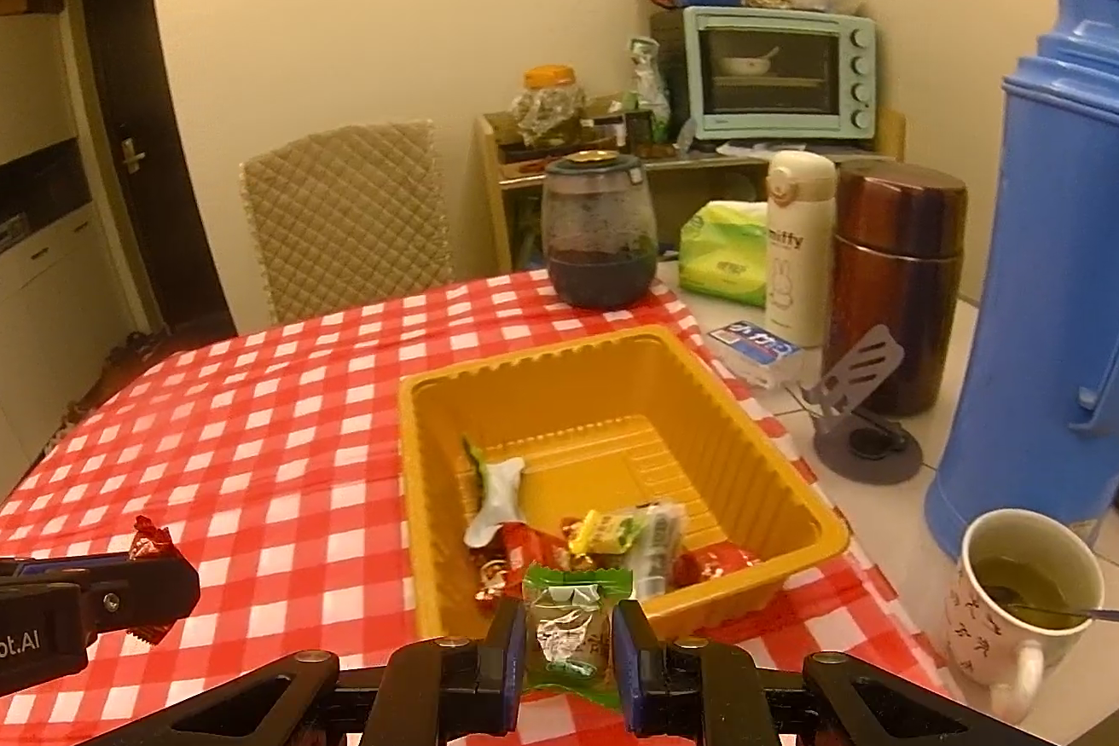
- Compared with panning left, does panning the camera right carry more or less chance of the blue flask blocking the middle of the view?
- more
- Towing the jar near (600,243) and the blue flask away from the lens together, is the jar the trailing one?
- no
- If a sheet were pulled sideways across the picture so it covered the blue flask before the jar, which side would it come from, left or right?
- right
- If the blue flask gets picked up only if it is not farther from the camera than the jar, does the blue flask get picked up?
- yes
